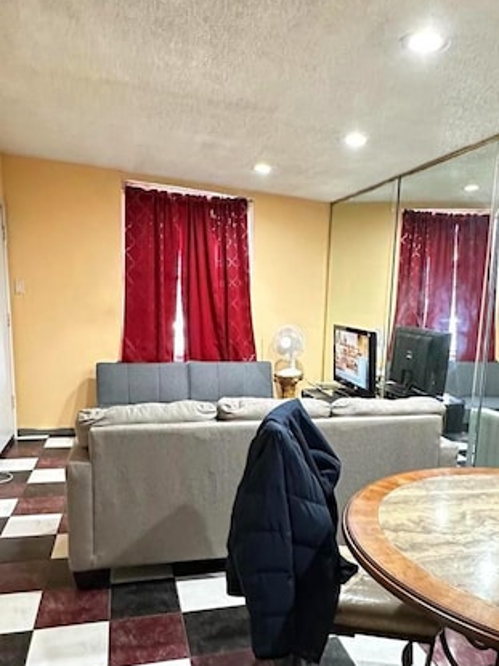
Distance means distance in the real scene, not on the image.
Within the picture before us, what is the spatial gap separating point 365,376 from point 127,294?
7.23 feet

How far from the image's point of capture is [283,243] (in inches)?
211

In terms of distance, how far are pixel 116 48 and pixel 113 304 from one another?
2667mm

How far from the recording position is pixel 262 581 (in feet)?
4.31

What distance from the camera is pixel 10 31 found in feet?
7.41

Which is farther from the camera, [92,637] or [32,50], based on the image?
[32,50]

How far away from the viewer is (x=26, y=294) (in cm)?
454

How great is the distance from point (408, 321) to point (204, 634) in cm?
358

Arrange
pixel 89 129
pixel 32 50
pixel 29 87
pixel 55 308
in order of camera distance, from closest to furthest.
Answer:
pixel 32 50
pixel 29 87
pixel 89 129
pixel 55 308

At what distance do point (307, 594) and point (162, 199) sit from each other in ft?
13.3

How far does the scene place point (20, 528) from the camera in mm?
2806

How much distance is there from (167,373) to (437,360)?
2215 mm

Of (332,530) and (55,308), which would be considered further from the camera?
(55,308)

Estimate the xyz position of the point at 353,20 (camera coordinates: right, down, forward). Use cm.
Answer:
(38, -111, 205)

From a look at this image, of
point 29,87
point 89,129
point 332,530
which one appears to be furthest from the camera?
point 89,129

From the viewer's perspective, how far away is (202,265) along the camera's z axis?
5.03m

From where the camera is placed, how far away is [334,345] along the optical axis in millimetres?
5189

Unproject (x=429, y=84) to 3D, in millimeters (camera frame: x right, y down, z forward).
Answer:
(842, -1134, 2616)

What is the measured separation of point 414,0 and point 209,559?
235 cm

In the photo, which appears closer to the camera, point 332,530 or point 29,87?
point 332,530

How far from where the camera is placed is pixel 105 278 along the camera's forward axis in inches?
187

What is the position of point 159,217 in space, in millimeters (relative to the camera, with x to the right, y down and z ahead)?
(-785, -979, 4857)

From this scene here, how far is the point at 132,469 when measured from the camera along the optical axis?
2.23 m
